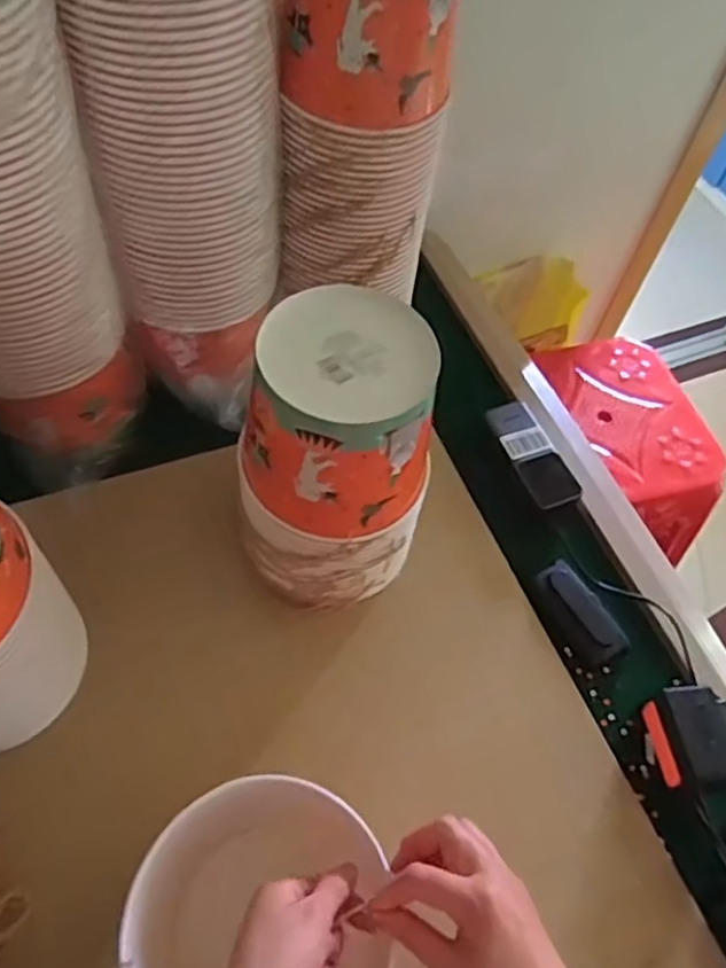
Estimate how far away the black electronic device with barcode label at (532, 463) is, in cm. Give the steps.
Endpoints: (499, 406), (565, 506)
Actual size ≈ 12.6 cm
Size in the image = √((565 − 499)² + (506 − 406)²) = 120 px
Focal length ≈ 720 px
Distance = focal length × actual size / size in the image = 720 × 12.6 / 120 = 75.6 cm
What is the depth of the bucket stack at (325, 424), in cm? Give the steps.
Endpoints: (348, 283), (317, 606)
Actual size ≈ 26.9 cm
Size in the image = √((348 − 317)² + (606 − 283)²) = 324 px
Distance = focal length × actual size / size in the image = 720 × 26.9 / 324 = 59.8 cm
